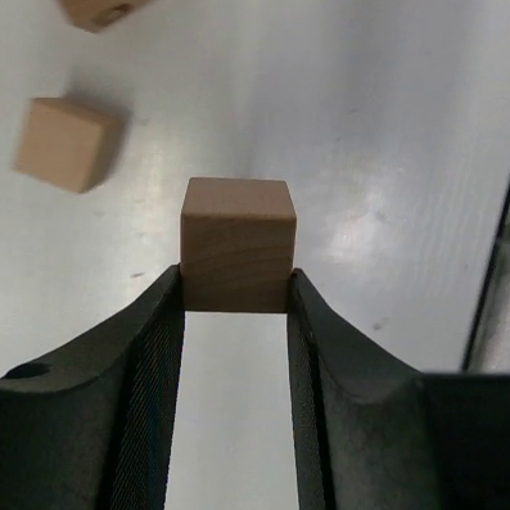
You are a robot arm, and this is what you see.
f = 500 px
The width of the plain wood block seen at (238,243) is 30 mm.
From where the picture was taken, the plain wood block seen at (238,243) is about 135 mm away.
